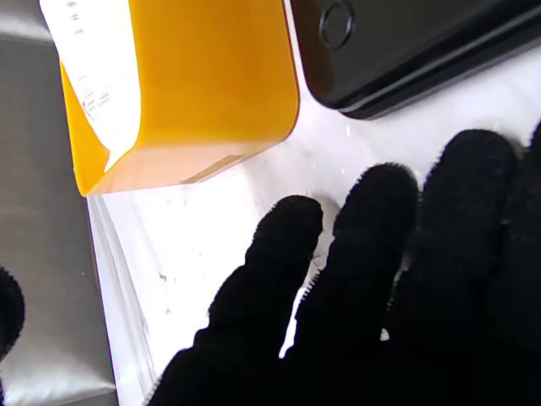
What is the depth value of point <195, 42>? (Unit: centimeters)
14.0 centimeters
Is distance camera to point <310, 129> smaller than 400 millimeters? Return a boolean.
true
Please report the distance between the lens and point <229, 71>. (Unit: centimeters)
14.7 centimeters
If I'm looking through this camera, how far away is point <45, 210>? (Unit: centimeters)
46.2 centimeters
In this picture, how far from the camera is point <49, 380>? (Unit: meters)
0.426 meters
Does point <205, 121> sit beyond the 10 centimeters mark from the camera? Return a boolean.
true
